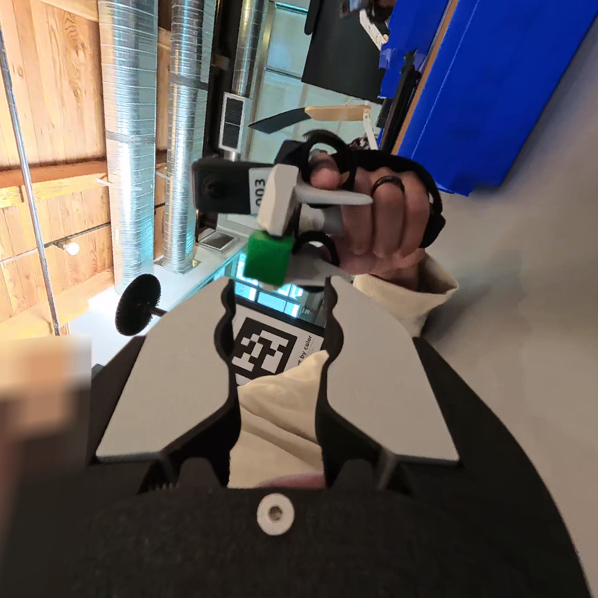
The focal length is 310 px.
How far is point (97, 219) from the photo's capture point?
3.244 meters

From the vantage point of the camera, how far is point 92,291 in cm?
334.3

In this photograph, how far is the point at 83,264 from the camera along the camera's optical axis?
327.4cm

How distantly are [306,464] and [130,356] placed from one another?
1.417 ft

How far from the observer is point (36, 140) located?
237.0 centimetres

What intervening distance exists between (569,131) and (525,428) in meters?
0.243

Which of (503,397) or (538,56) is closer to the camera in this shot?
(503,397)

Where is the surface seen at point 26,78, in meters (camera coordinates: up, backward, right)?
(1.632, -2.156, -2.019)

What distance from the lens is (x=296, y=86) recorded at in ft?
14.940

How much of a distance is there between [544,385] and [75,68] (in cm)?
365.0

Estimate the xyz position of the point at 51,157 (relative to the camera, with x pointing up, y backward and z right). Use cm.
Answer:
(122.3, -253.6, -215.6)

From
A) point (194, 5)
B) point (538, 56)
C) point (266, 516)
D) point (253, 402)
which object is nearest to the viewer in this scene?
point (266, 516)

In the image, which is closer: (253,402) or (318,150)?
(318,150)

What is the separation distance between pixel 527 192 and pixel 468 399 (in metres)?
0.304

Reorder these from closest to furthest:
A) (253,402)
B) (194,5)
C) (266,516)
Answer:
(266,516), (253,402), (194,5)

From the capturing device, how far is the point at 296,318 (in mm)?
833

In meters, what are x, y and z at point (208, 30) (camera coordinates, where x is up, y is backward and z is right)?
(2.536, -2.877, -0.872)

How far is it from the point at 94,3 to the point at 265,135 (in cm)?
290.4

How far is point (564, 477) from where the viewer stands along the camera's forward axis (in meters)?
0.163

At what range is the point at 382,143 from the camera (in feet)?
2.364

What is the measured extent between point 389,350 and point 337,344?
0.015m

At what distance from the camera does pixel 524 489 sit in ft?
0.193
